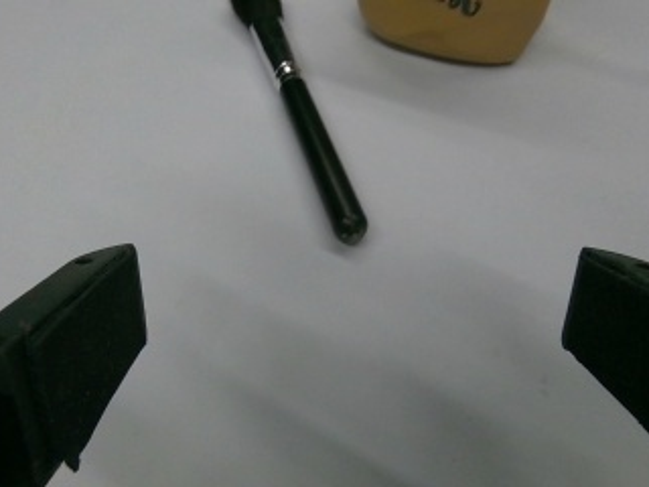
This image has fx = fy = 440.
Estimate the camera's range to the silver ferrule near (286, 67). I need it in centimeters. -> Around 17.7cm
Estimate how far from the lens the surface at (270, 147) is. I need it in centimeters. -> Around 17.1cm
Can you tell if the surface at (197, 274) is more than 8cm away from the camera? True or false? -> True
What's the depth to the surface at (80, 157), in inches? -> Around 6.7in
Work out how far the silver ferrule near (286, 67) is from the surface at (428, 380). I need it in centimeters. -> Around 12.9cm
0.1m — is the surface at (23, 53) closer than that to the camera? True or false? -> False
